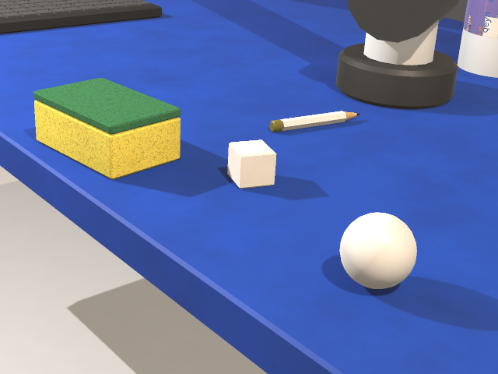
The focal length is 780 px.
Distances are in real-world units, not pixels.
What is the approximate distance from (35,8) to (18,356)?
919 millimetres

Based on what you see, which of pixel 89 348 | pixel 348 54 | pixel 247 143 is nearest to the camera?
pixel 247 143

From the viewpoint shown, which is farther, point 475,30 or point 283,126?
point 475,30

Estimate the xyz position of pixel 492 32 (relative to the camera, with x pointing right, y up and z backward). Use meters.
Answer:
(0.248, 0.157, -0.796)

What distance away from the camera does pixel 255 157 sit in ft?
1.69

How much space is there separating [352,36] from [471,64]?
0.17 metres

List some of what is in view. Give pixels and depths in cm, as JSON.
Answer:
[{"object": "ball", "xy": [378, 250], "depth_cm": 39.1}, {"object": "pencil", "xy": [310, 121], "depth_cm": 63.6}]

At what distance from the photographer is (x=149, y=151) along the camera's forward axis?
53.6cm

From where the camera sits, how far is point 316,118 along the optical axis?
2.094ft

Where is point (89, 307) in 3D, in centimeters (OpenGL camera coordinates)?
(-36.5, -27.5, -179.1)

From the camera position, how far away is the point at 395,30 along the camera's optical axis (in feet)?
2.22

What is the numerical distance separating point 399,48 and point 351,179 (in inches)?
7.88

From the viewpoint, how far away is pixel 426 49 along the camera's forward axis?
0.70 metres

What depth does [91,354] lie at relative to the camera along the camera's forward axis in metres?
1.63

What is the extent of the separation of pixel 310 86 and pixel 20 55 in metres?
0.29

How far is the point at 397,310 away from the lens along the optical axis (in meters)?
0.40

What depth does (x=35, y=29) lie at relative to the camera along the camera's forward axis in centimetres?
89.0

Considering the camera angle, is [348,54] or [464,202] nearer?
[464,202]
